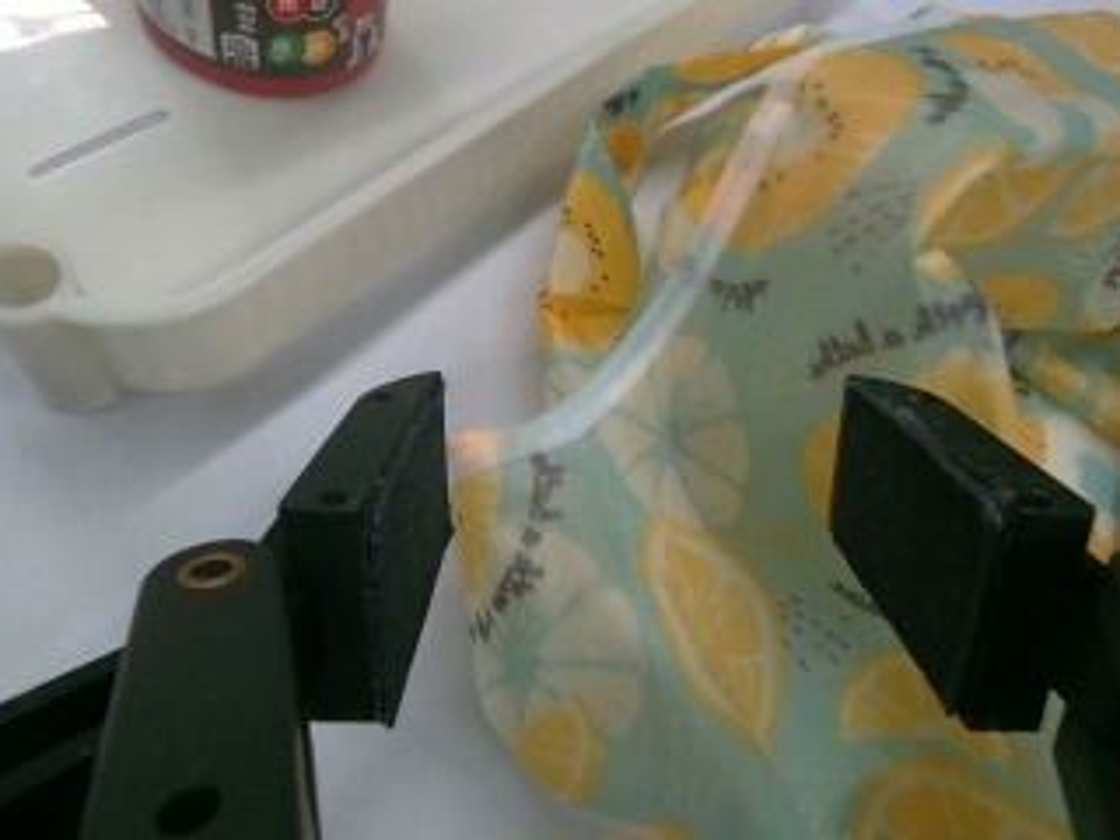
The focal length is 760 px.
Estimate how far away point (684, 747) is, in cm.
12.4
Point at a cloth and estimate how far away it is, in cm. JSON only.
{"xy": [803, 435], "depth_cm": 14.4}
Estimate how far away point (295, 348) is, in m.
0.177
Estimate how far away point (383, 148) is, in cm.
20.6
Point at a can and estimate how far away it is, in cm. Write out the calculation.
Pixel: (260, 36)
Opposite edges: (166, 49), (376, 49)
Size in pixels = 376 - 166 = 210 px
True size: about 5.3 cm
Depth = focal length * true size / size in pixels = 760 * 5.3 / 210 = 19.2 cm
